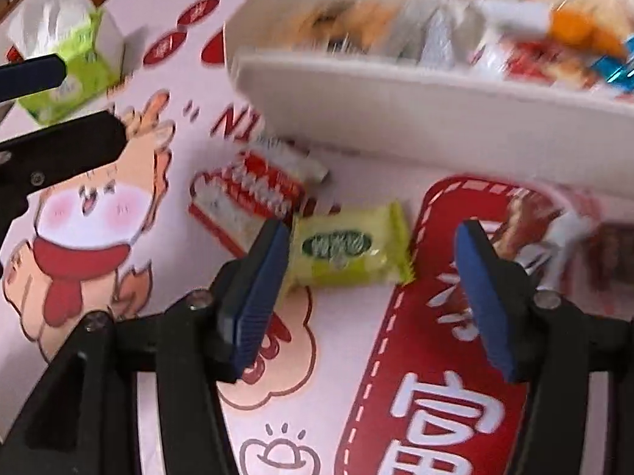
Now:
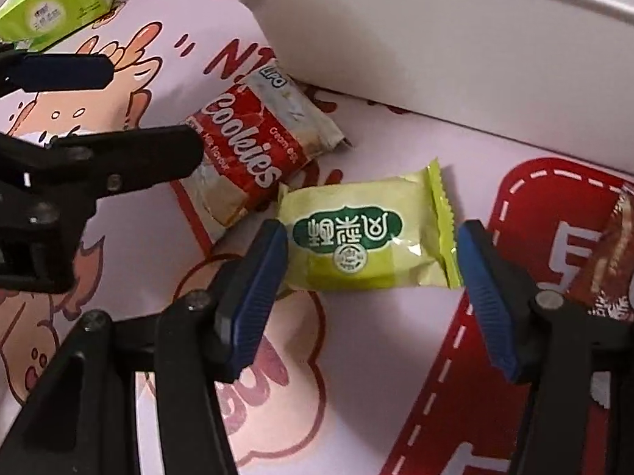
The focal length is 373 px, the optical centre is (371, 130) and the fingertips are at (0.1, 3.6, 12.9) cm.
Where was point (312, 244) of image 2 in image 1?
[313, 256]
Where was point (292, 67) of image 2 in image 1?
[278, 128]
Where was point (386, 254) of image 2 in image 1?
[362, 260]
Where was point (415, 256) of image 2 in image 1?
[383, 261]
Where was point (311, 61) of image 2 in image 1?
[291, 125]
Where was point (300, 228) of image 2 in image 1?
[306, 245]
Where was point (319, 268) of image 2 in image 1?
[317, 271]
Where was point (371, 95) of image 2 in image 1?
[337, 143]
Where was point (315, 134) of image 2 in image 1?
[307, 174]
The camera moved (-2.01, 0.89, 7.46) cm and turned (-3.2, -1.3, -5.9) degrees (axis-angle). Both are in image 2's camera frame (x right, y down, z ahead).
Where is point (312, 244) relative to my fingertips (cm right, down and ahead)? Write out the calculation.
Same point in image 1: (313, 256)
Lens distortion: too large to triangulate
Depth ≈ 12.5 cm
Right of the camera ≈ -2.1 cm
Down from the camera ≈ 4.0 cm
From the fingertips = (right, down, depth) - fingertips = (-2.1, 4.0, 12.5) - (0.1, 3.6, 12.9) = (-2.2, 0.4, -0.4) cm
Between the fingers? maybe
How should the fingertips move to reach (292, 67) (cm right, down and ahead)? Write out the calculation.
Same point in image 1: (278, 128)
Lens distortion: small
With the camera's turn undone = (278, 128) rotated by (3.2, 1.3, 5.9) degrees = (288, 98)
Parallax in y = 98 - 67 = 31 px
Pixels from centre = 98 - 130 = -32 px
Depth = (focal length × move down - pixels from centre × move ahead) / parallax = (373 × 0.89 - (-32) × 7.46) / 31 = (331.97 - (-238.72)) / 31 = 570.69 / 31 = 18.4 cm
Right of the camera = (x - centre x) × depth / focal length = (292 - 371) × 18.4 / 373 = -3.9 cm
Down from the camera = (y - centre y) × depth / focal length = (67 - 130) × 18.4 / 373 = -3.1 cm
From the fingertips = (right, down, depth) - fingertips = (-3.9, -3.1, 18.4) - (0.1, 3.6, 12.9) = (-4.0, -6.7, 5.5) cm
Between the fingers? no
